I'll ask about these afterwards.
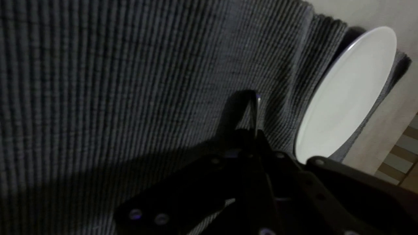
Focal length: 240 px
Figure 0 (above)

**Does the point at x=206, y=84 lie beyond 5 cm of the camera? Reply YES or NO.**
YES

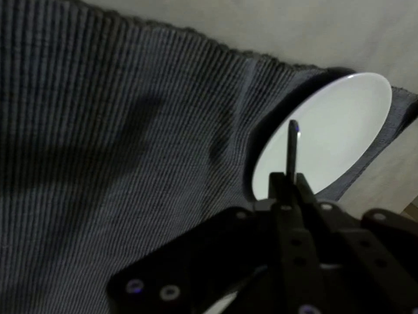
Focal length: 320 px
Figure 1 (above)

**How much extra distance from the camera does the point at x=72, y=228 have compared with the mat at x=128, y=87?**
Approx. 4.8 cm

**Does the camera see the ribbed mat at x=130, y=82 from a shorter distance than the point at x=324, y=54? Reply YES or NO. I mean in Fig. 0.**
YES

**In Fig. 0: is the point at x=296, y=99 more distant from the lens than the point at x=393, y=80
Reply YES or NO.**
NO

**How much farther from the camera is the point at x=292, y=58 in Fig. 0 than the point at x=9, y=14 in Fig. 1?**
3.6 cm

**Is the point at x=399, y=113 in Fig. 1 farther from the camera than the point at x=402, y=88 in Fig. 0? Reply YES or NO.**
NO

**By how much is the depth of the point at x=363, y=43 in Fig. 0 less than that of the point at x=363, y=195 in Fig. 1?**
24.7 cm

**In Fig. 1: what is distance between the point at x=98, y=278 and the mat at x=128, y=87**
Approx. 16.6 cm

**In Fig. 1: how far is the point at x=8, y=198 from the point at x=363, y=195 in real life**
Approx. 42.1 cm

